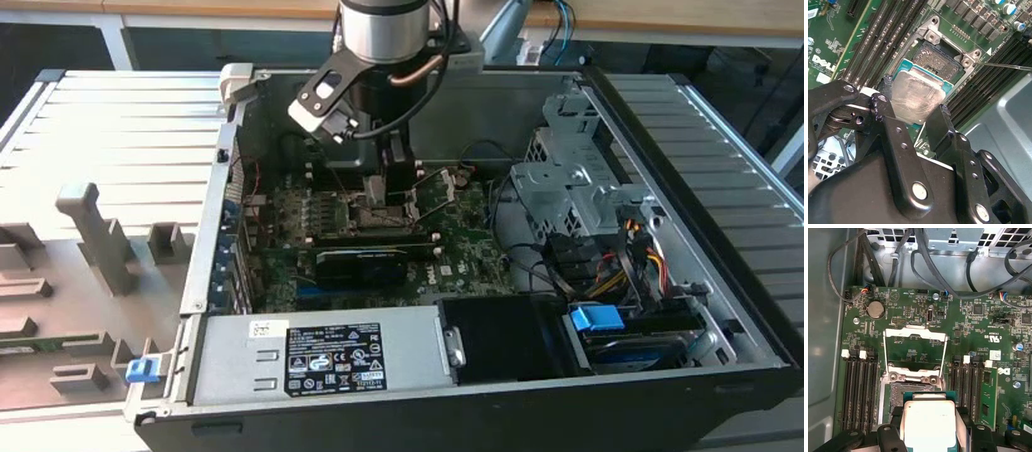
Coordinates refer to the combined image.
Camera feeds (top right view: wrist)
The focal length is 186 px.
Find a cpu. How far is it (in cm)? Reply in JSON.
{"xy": [915, 93], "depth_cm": 14.2}
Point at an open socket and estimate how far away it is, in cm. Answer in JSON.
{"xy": [938, 58], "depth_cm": 19.0}
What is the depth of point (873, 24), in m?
0.172
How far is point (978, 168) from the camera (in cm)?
9.2
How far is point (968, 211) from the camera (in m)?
0.064
